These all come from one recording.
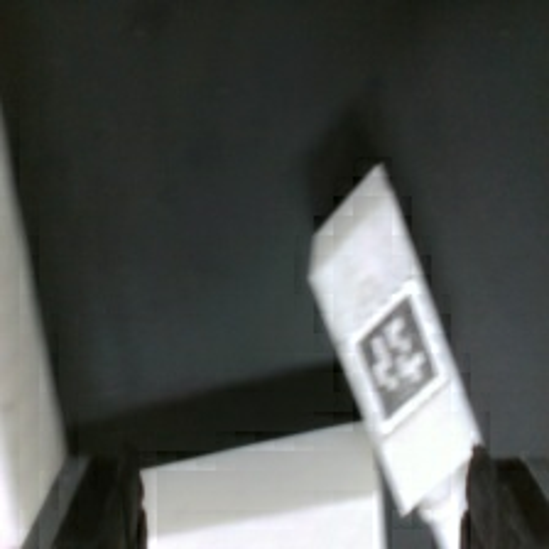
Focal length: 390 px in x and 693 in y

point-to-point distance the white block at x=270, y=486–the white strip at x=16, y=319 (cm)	12.0
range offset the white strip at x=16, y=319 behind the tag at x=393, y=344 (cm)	4.1
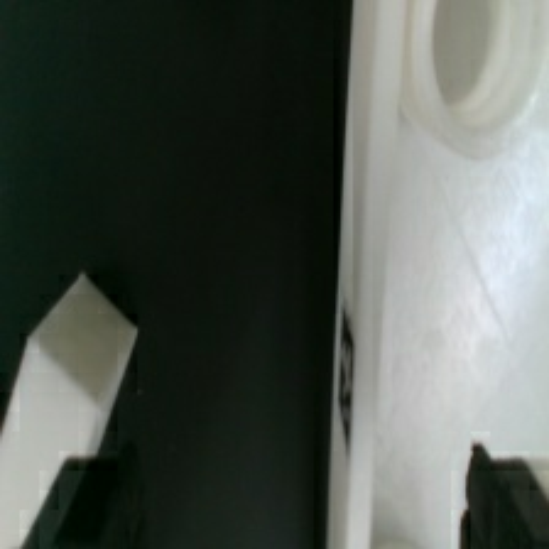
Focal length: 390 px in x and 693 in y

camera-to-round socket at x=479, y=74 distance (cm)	10.9
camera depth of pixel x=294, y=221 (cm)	12.3
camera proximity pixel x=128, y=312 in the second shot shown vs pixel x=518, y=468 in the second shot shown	pixel x=518, y=468 in the second shot shown
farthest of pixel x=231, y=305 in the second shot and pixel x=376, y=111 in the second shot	pixel x=231, y=305 in the second shot
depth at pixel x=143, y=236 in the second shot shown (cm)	12.4
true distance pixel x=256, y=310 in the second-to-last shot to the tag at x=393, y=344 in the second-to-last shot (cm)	6.2
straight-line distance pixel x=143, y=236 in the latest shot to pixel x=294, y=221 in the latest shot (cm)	4.9
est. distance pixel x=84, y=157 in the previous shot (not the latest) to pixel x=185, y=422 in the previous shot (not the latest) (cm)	8.0
